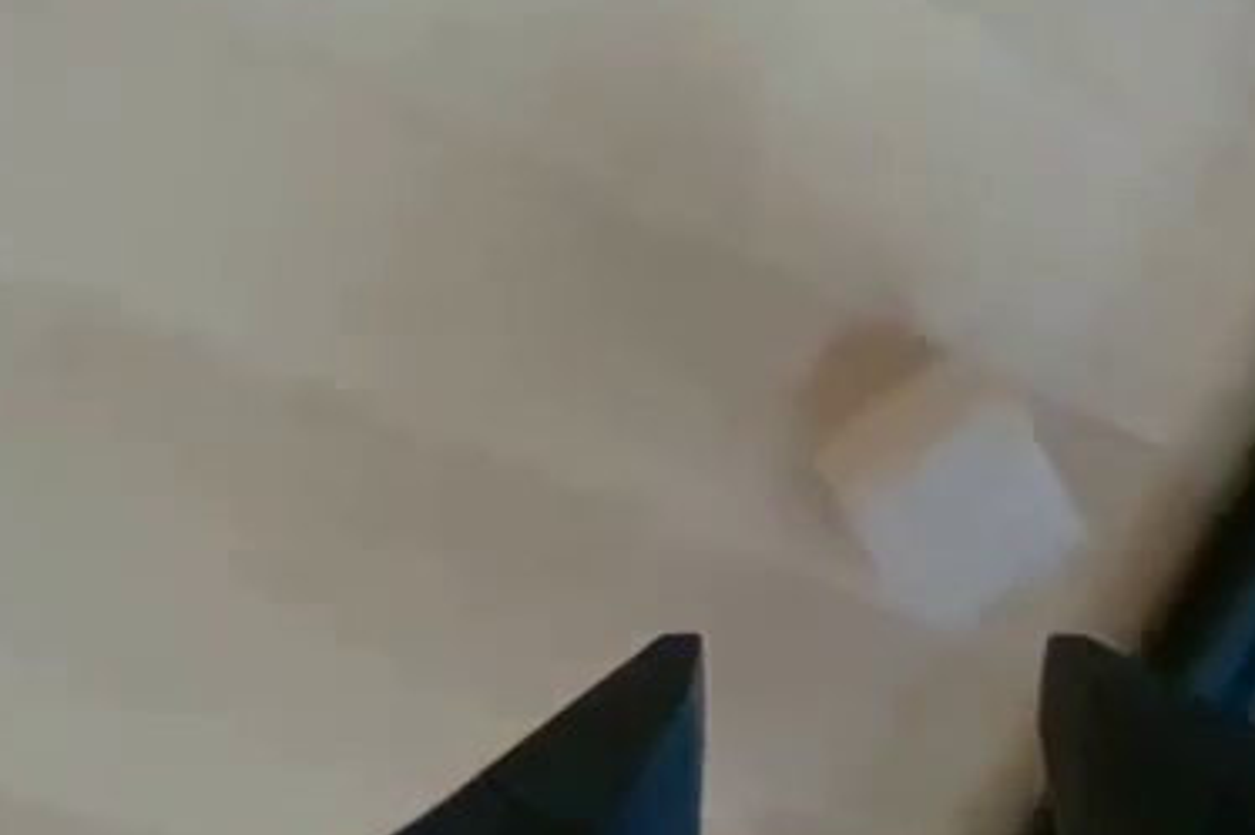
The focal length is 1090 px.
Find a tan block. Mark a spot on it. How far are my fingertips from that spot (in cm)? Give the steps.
Where the fingertips would meet: at (872, 696), depth ≈ 10.9 cm
Tan block: at (944, 494), depth ≈ 16.6 cm
Ahead = object depth − fingertip depth = 16.6 − 10.9 = 5.7 cm
Right of the fingertips ≈ 1.7 cm
Down from the fingertips ≈ -2.1 cm
Total distance = √(ahead² + right² + down²) = √(5.7² + 1.7² + (-2.1)²) = 6.3 cm
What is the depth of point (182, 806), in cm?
19.2
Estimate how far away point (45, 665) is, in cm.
18.2
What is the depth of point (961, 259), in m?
0.17
